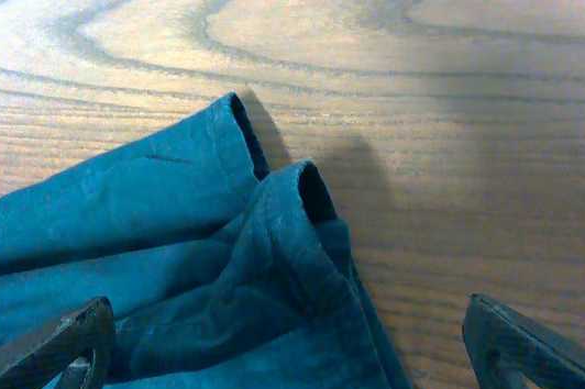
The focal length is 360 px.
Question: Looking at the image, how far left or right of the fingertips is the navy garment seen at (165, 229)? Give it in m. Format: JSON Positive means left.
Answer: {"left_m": 0.056}

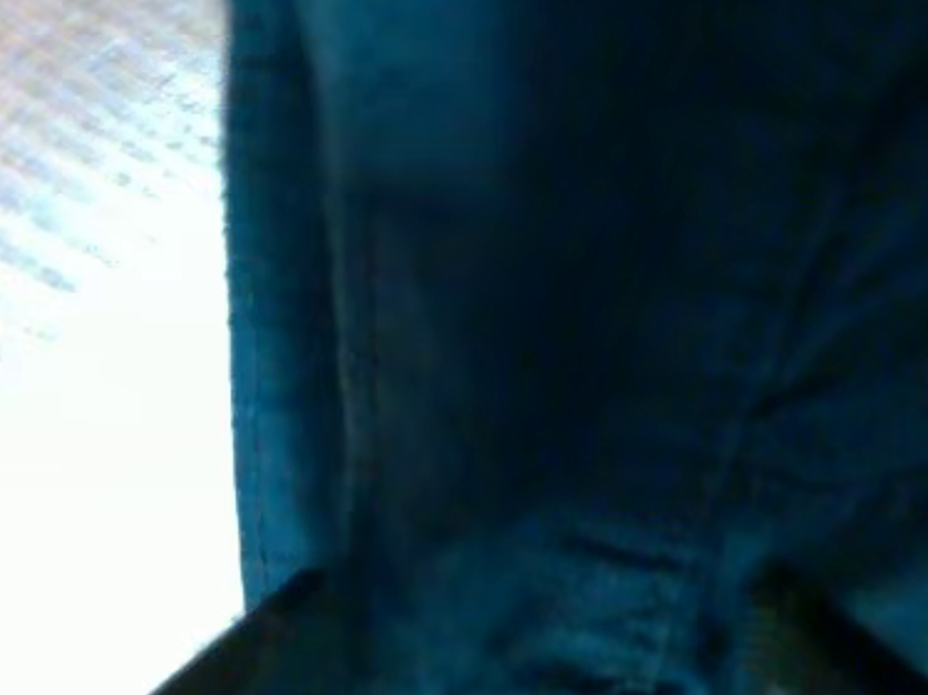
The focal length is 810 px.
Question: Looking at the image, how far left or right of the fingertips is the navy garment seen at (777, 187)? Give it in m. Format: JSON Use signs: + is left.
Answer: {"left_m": -0.027}

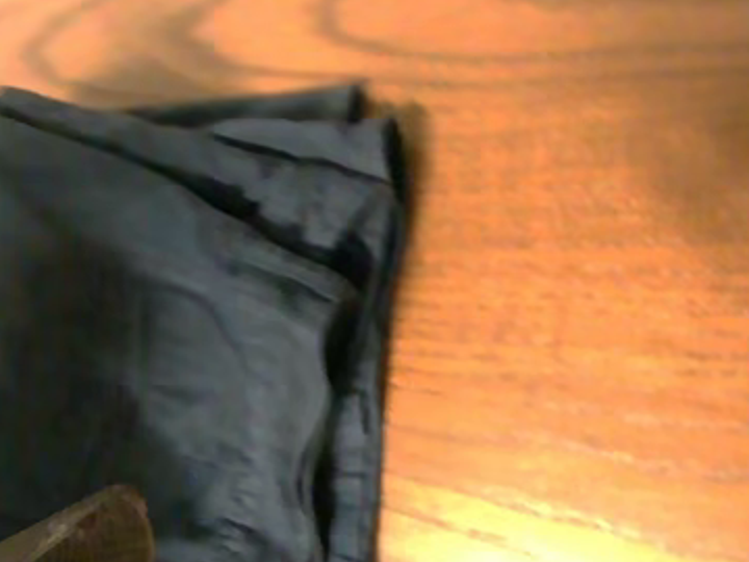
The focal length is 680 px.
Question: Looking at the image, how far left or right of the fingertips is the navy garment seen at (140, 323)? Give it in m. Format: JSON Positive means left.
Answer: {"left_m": 0.162}

